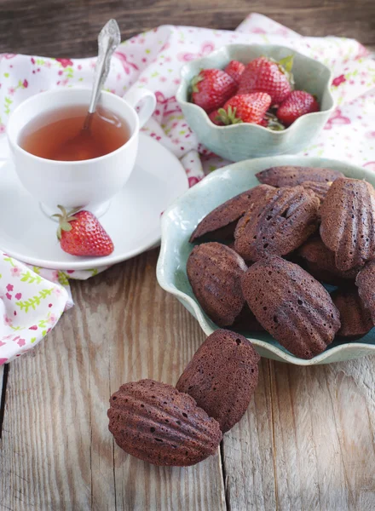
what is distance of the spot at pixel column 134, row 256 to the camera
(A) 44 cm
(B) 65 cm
(B)
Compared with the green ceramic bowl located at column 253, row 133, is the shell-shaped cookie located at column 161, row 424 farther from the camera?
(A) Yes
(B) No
(B)
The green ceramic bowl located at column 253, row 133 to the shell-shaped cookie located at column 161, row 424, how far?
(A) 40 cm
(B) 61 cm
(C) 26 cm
(C)
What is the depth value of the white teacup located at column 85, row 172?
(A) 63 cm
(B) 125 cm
(A)
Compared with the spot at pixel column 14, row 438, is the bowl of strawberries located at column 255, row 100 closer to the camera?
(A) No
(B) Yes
(A)
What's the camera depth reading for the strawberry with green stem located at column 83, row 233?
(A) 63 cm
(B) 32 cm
(A)
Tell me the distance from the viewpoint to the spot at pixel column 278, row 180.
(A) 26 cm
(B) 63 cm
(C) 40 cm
(B)
